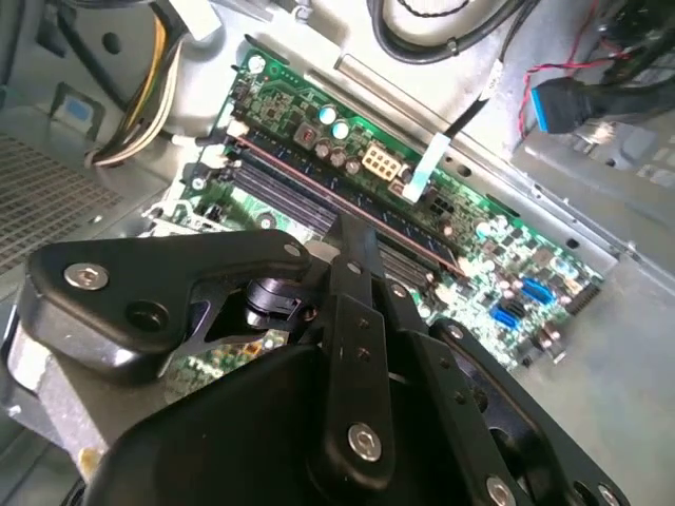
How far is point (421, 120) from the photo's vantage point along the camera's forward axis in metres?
0.231

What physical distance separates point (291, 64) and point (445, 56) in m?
0.078

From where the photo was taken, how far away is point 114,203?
0.200m

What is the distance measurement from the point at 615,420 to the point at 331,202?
18.2 cm

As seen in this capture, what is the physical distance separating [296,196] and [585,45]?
169 mm

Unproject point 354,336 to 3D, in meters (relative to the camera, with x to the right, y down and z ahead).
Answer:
(0.004, 0.018, 0.087)

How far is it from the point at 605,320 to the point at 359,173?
169mm

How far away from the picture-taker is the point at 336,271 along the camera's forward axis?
0.119 meters

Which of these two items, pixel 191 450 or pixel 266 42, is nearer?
pixel 191 450

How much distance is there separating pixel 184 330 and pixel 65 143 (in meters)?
0.204

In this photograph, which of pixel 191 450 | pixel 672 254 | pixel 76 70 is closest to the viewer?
pixel 191 450

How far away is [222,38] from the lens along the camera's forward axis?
0.214m

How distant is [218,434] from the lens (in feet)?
0.200

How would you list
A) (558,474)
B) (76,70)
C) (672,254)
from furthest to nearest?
1. (76,70)
2. (672,254)
3. (558,474)

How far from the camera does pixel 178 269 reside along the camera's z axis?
0.083m

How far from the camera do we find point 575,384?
0.790ft

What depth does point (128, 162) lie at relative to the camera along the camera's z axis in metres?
0.239

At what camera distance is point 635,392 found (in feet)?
0.683

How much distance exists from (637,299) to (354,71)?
0.662 ft

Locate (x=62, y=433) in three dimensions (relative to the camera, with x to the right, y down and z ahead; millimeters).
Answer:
(-43, 28, 65)

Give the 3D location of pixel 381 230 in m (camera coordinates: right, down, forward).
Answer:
(0.023, -0.011, 0.217)

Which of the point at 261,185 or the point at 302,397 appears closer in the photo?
the point at 302,397

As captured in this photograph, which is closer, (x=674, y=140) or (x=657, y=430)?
(x=674, y=140)
